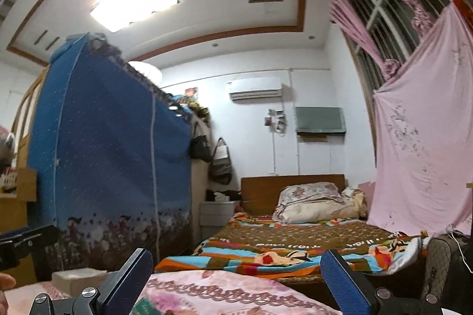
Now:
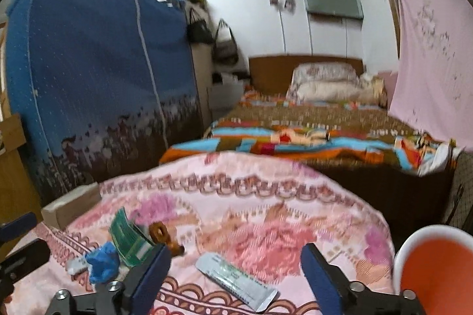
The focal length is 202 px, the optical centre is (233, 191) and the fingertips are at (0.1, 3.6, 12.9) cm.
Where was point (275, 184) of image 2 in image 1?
[254, 295]
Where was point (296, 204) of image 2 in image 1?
[269, 307]
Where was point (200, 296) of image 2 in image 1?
out of view
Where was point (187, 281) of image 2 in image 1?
out of view
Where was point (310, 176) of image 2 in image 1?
[281, 290]
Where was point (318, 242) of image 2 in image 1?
out of view
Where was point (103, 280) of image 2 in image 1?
out of view
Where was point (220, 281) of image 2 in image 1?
out of view
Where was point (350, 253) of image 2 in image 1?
out of view
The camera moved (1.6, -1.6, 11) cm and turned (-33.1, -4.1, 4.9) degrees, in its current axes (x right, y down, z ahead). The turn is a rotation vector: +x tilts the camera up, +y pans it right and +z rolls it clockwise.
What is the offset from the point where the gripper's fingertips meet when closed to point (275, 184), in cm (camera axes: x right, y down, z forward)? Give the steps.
In image 1: (254, 295)
Lens distortion: too large to triangulate
Depth ≈ 25.2 cm
Right of the camera = (x − centre x) × depth ÷ focal length = (275 − 233) × 25.2 ÷ 202 = 5.2 cm
Down from the camera = (y − centre y) × depth ÷ focal length = (184 − 191) × 25.2 ÷ 202 = -0.9 cm
Offset = (right, down, depth) − fingertips = (5.2, -0.9, 25.2) − (0.1, 3.6, 12.9) = (5.1, -4.5, 12.3) cm
Between the fingers? no
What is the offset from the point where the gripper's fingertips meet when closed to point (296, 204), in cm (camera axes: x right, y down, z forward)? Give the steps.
In image 1: (269, 307)
Lens distortion: too large to triangulate
Depth ≈ 21.8 cm
Right of the camera ≈ 7.1 cm
Down from the camera ≈ 1.4 cm
Offset = (right, down, depth) − fingertips = (7.1, 1.4, 21.8) − (0.1, 3.6, 12.9) = (7.0, -2.2, 8.9) cm
Between the fingers? no
